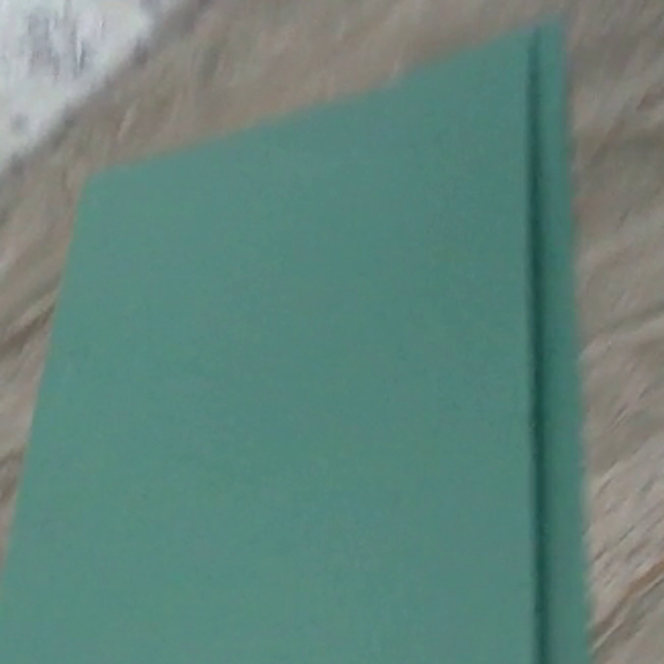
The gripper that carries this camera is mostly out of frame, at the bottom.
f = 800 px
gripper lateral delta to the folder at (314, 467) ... right 0.6 cm
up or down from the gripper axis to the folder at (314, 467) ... down
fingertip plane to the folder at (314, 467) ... 16.4 cm
